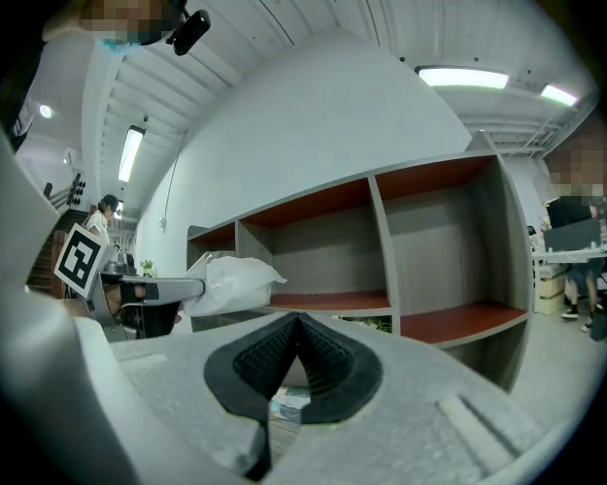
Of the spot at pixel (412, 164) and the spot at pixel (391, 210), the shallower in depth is the spot at pixel (412, 164).
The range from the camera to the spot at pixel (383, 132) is 310 mm.
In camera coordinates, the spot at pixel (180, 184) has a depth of 873 mm.
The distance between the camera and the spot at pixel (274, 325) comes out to 84 mm.
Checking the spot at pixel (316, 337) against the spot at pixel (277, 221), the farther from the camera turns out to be the spot at pixel (277, 221).
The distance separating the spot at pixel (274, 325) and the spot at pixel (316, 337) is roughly 27 mm.
